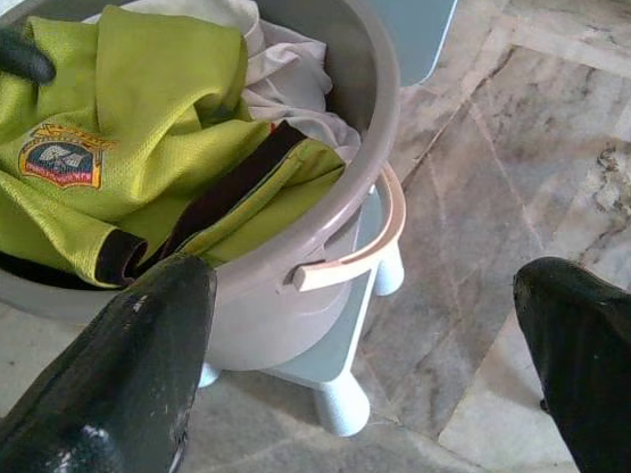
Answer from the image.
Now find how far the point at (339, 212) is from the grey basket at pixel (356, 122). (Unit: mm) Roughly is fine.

145mm

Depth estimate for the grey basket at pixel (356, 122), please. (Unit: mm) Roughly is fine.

365mm

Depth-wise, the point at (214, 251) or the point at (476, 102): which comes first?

the point at (214, 251)

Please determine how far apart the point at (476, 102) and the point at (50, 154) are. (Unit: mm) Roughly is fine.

982mm

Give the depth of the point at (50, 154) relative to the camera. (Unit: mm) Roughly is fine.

256mm

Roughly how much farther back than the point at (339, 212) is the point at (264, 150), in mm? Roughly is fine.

51mm

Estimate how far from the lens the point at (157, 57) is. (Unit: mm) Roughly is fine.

297mm

